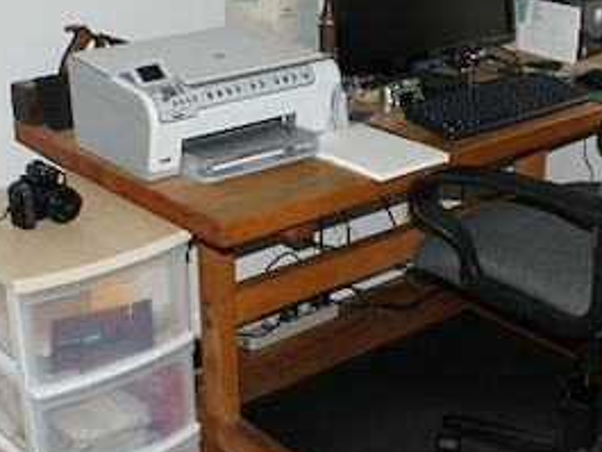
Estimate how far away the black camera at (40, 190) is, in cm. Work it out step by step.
Endpoints: (7, 200), (83, 200)
True size ~ 14.6 cm
Apparent size = 83 - 7 = 76 px
Focal length ~ 1180 px
Depth = focal length * true size / apparent size = 1180 * 14.6 / 76 = 226.7 cm
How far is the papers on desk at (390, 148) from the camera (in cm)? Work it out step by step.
Endpoints: (321, 134), (426, 169)
True size ~ 22.8 cm
Apparent size = sqrt((426 - 321)**2 + (169 - 134)**2) = 111 px
Depth = focal length * true size / apparent size = 1180 * 22.8 / 111 = 242.4 cm
